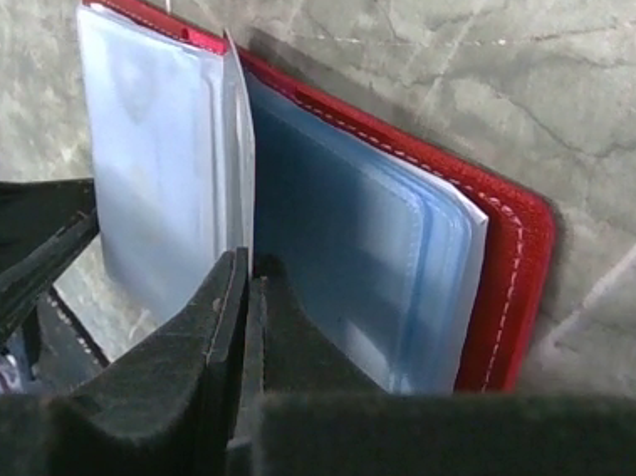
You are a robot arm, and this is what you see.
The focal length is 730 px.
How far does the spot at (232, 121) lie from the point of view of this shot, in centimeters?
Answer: It's 16 centimeters away.
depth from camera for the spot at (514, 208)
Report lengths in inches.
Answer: Its depth is about 5 inches.
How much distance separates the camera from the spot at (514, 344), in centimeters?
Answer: That's 13 centimeters.
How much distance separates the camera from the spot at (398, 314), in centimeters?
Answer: About 14 centimeters from the camera.
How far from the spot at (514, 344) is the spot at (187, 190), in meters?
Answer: About 0.10 meters.
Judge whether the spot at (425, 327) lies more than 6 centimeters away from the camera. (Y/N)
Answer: Y.
